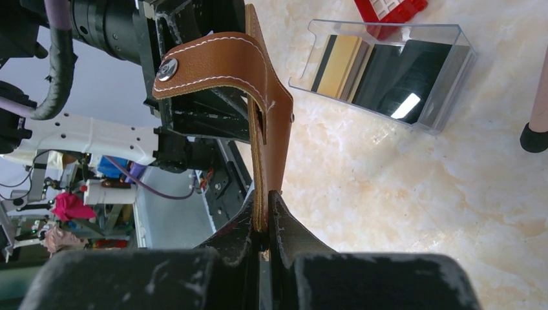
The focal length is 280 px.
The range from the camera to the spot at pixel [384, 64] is 0.347 metres.
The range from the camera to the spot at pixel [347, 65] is 0.367 metres.
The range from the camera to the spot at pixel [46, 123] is 0.419 metres.
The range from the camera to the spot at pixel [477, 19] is 0.284 metres.
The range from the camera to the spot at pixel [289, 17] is 0.513 metres.
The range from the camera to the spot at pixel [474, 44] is 0.284 metres.
